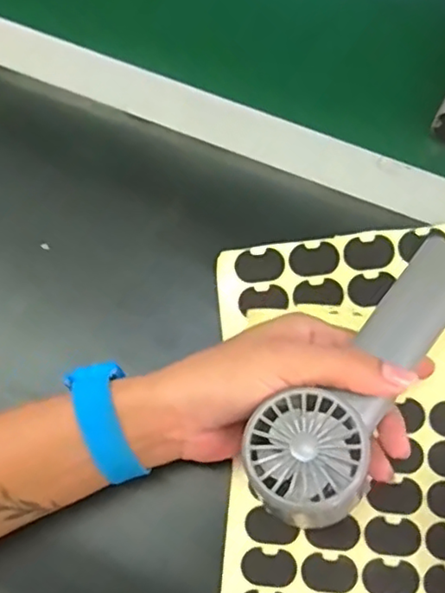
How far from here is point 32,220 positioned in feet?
1.311

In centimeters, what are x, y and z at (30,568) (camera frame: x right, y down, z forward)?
(-10.9, 15.5, 34.0)

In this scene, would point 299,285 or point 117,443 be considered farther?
point 299,285

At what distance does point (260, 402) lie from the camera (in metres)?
0.274

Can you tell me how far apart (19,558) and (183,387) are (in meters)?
0.155

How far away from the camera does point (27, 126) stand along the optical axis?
15.84 inches

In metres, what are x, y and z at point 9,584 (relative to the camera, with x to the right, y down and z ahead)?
(-0.120, 0.162, 0.336)

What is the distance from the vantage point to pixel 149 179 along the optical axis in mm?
406

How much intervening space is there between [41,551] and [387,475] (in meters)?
0.199

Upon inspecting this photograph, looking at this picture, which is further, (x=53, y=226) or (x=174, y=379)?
(x=53, y=226)

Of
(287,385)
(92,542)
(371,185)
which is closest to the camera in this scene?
(287,385)

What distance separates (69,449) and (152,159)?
0.199m

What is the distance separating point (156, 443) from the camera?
0.962 feet

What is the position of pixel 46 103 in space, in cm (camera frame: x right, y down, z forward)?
(-11.1, -12.0, 40.9)

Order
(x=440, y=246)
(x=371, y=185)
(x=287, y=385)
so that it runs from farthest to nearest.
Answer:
(x=371, y=185) → (x=440, y=246) → (x=287, y=385)

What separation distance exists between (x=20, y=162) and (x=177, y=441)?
0.214 meters

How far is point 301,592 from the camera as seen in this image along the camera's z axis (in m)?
0.315

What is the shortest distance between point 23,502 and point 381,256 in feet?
0.787

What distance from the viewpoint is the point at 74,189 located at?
1.321 ft

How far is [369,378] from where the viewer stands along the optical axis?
10.92 inches

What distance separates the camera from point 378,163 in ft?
1.317

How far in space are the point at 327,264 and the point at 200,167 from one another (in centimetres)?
10.7

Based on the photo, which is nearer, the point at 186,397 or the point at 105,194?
the point at 186,397
